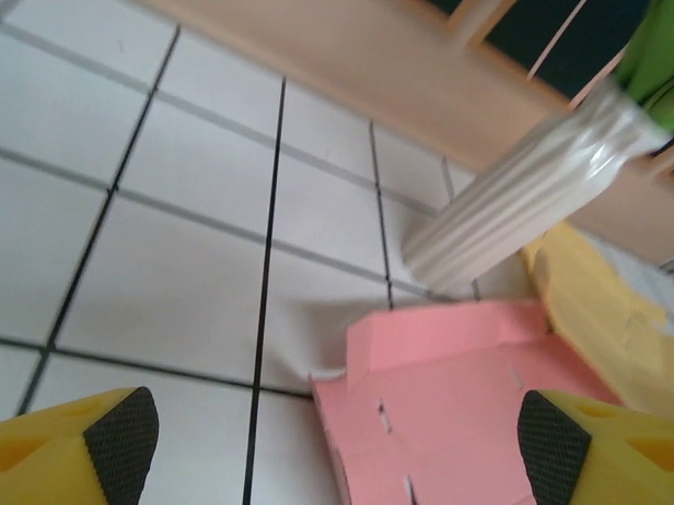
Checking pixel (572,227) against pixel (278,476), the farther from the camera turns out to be pixel (572,227).
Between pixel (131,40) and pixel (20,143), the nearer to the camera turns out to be pixel (20,143).
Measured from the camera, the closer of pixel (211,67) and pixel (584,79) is pixel (211,67).
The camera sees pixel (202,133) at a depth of 31.4 cm.
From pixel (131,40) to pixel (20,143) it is 14.0 cm.
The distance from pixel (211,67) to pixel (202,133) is 8.5 cm.
